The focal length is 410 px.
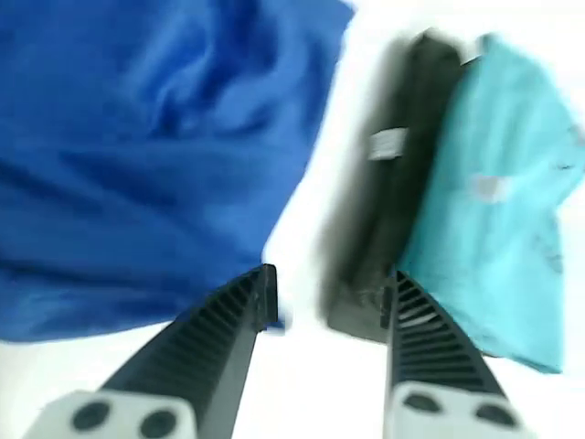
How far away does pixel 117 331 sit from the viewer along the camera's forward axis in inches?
6.50

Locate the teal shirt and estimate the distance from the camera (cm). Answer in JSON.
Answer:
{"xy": [494, 182], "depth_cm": 18.6}

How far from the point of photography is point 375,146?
0.221m

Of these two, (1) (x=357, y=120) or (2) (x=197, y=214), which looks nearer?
(2) (x=197, y=214)

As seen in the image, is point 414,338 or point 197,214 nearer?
point 414,338

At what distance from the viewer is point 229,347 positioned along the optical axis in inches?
3.71

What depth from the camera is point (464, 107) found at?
0.663ft

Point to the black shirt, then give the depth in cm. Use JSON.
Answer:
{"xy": [384, 200], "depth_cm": 21.1}

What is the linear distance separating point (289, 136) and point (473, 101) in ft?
0.302

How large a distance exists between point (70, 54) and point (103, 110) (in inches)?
0.92

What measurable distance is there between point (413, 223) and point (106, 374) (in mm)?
150

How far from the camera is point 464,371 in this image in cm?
8.6

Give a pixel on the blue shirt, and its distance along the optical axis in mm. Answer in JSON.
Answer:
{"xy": [155, 165], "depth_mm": 173}

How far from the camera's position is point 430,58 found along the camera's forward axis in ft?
0.746

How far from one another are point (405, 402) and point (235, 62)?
16.9cm

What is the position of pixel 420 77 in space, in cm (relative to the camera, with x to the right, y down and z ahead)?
(6.5, -7.7, 22.3)

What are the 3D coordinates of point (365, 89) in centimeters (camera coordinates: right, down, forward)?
(3.6, -7.4, 23.5)

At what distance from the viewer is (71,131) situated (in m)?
0.161

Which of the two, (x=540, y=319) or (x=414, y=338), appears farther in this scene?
(x=540, y=319)

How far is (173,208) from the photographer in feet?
0.582
